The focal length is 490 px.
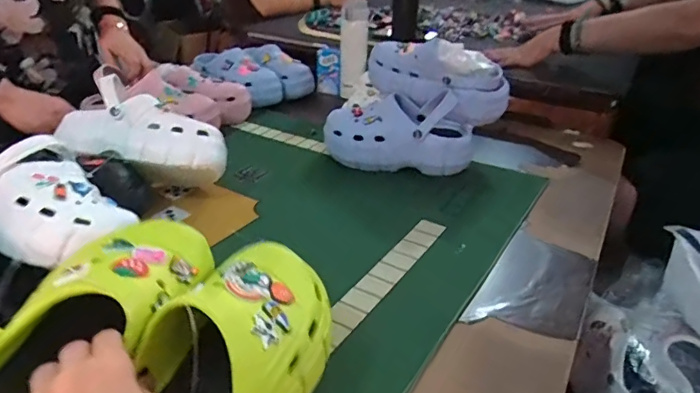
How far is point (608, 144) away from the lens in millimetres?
1086

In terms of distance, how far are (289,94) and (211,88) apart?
235mm

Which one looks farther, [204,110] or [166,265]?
[204,110]

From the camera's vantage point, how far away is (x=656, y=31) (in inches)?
45.80

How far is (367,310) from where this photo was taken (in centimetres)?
57.2

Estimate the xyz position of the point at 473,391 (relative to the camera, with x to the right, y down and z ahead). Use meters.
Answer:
(0.119, 0.188, 0.472)

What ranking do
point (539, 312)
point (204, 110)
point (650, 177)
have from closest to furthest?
point (539, 312)
point (204, 110)
point (650, 177)

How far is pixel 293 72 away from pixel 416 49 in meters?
0.48

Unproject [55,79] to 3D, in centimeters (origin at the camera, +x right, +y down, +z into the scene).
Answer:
(-60.1, -23.9, 100.1)

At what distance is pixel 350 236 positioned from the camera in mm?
919

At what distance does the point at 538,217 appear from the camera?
1102mm

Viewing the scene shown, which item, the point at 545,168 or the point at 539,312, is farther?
the point at 545,168

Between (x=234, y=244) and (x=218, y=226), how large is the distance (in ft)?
0.24

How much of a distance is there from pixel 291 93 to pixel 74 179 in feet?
2.29

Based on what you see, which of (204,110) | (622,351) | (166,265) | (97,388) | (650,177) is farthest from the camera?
(650,177)

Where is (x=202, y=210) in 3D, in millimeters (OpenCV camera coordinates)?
(-236, 23, 789)

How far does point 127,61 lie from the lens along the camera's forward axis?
1027 mm

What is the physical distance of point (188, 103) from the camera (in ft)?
3.28

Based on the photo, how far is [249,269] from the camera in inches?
16.43

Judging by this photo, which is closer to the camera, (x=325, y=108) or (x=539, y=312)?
(x=539, y=312)

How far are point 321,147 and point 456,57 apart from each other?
0.31 m

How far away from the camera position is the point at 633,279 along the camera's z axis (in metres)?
1.14

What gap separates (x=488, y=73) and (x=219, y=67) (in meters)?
0.67
